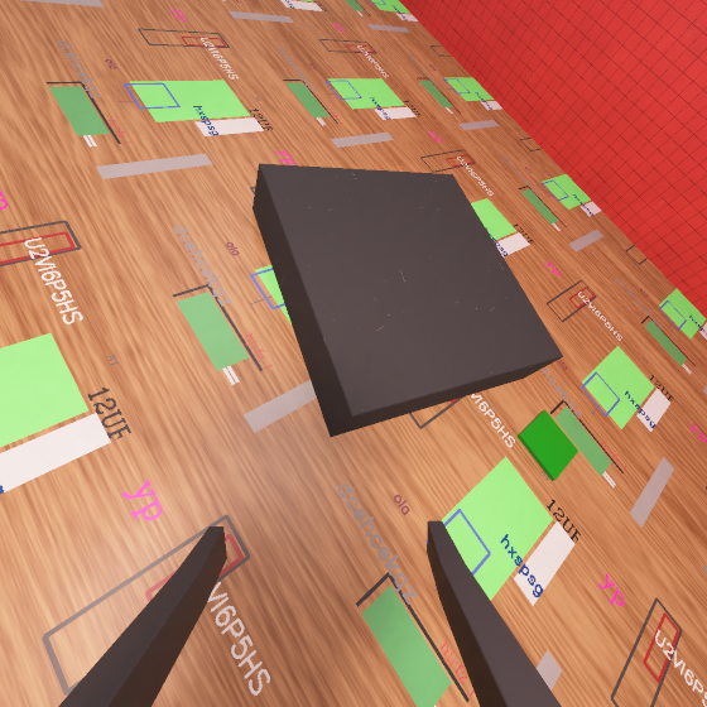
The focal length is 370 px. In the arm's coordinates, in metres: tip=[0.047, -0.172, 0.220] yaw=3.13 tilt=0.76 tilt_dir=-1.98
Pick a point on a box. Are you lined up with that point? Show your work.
Box: pixel (393, 291)
Spot straight below the gripper: (258, 548)
Gap right in the image ≈ 0.089 m
Gap up in the image ≈ 0.197 m
Image right, in the arm's axes = (cos(yaw), sin(yaw)) = (cos(3.13), sin(3.13)) = (-1.000, 0.012)
Image up, in the arm's axes = (-sin(yaw), cos(yaw)) = (-0.012, -1.000)
Move = gap right × image right + gap up × image up = 0.089 × (-1.000, 0.012) + 0.197 × (-0.012, -1.000) = (-0.091, -0.196) m
Goal = tip + move = (0.047, -0.172) + (-0.091, -0.196) = (-0.044, -0.368) m
Length of the move = √((-0.091)² + (-0.196)²) = 0.216 m
Lined up (within 0.02 m)? 0.216 ≥ 0.02, so no
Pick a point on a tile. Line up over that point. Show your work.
Tile: pixel (548, 445)
Spot straight below the gripper: (258, 548)
Gap right in the image ≈ 0.275 m
Gap up in the image ≈ 0.087 m
Image right, in the arm's axes = (cos(yaw), sin(yaw)) = (cos(3.13), sin(3.13)) = (-1.000, 0.012)
Image up, in the arm's axes = (-sin(yaw), cos(yaw)) = (-0.012, -1.000)
Move = gap right × image right + gap up × image up = 0.275 × (-1.000, 0.012) + 0.087 × (-0.012, -1.000) = (-0.276, -0.084) m
Goal = tip + move = (0.047, -0.172) + (-0.276, -0.084) = (-0.229, -0.256) m
Length of the move = √((-0.276)² + (-0.084)²) = 0.288 m
Lined up already (within 0.02 m)? 0.288 ≥ 0.02, so no
